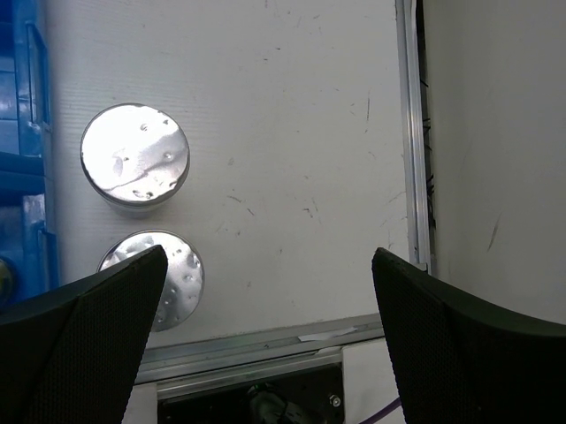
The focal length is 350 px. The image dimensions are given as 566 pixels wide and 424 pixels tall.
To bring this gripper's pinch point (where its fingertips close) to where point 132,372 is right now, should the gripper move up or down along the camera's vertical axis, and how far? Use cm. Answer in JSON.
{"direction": "down", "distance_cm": 3.7}

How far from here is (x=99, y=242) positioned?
0.313 meters

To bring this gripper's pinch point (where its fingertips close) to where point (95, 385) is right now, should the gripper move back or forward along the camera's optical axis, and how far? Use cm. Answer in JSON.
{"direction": "back", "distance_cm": 5.5}

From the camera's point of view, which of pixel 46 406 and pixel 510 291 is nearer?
pixel 46 406

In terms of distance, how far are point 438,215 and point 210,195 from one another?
0.361 meters

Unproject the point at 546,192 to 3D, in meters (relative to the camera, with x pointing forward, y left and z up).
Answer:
(0.391, -0.301, 0.029)

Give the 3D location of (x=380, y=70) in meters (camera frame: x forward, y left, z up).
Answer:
(0.445, -0.126, 0.190)

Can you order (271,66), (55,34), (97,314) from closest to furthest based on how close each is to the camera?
(97,314), (55,34), (271,66)

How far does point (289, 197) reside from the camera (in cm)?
38.8

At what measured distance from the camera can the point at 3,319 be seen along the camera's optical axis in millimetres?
72

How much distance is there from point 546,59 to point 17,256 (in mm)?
573

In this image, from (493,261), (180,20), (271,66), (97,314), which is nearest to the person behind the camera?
(97,314)

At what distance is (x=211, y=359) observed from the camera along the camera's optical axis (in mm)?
352

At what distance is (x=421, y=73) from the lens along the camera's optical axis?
1.692 feet

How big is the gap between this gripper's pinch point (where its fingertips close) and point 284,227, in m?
0.235

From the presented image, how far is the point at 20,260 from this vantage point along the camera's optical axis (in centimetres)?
28.5

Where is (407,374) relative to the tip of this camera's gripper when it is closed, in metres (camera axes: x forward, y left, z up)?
(-0.041, -0.045, -0.033)

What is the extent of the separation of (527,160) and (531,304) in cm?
17.2

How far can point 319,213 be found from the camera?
0.402m

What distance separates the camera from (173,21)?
0.347 meters

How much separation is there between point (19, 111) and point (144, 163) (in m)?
0.137

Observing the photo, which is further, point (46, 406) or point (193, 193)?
point (193, 193)

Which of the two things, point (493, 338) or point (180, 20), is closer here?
point (493, 338)

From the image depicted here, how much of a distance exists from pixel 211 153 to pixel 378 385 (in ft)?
1.111

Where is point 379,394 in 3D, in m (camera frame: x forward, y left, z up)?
(0.421, -0.118, -0.217)

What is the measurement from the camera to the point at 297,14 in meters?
0.402

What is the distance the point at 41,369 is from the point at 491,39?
56.7 centimetres
